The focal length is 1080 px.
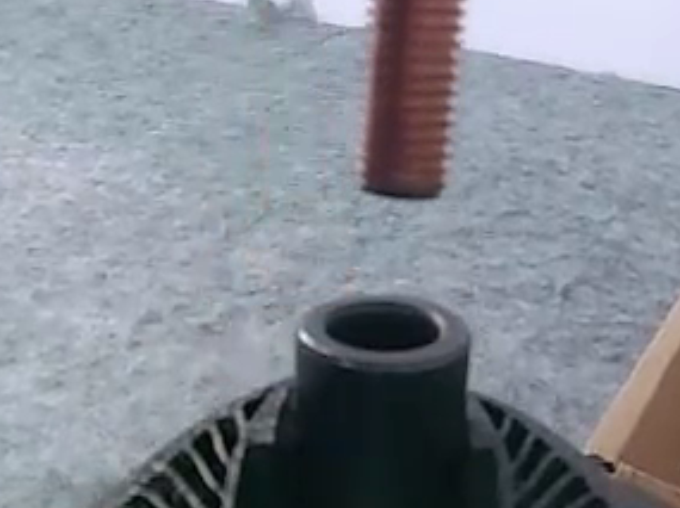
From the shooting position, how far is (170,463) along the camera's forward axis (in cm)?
11.7

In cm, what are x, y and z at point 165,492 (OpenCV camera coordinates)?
(-1.7, 2.4, 11.2)

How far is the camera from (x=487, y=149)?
1.363ft

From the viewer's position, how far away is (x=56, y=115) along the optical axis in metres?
0.464

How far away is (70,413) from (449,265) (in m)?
0.124

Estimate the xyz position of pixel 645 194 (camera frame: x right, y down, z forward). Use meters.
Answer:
(0.108, -0.021, 0.375)

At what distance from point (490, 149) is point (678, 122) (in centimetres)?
8.0

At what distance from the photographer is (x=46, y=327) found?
0.329m

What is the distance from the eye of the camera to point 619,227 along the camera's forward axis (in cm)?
35.7

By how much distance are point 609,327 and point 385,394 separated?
0.212 metres

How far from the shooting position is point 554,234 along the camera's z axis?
357mm

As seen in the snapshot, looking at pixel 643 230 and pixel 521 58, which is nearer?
pixel 643 230

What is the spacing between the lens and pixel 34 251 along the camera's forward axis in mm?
368

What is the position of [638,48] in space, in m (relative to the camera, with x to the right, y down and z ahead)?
(0.134, -0.092, 0.473)

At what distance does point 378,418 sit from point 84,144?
0.342 metres

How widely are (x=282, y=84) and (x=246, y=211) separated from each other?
0.376 ft

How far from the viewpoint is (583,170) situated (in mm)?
394

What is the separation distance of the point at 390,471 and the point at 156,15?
0.486m

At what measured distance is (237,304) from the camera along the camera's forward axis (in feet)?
1.084
